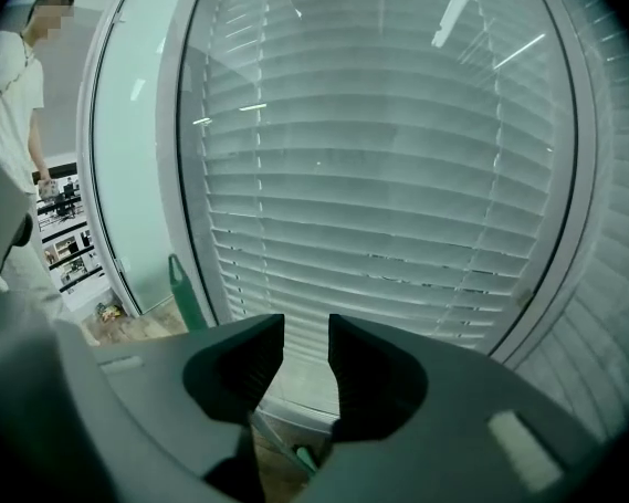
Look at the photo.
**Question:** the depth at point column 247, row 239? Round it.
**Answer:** approximately 7 inches

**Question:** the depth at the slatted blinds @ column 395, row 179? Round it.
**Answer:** approximately 5 inches

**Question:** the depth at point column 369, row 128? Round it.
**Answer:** approximately 4 inches

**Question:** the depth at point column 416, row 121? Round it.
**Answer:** approximately 4 inches

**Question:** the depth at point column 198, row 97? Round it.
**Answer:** approximately 4 inches

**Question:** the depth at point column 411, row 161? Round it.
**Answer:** approximately 4 inches

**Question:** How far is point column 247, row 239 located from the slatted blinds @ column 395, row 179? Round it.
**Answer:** approximately 6 inches

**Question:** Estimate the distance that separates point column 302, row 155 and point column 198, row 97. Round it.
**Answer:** approximately 6 inches

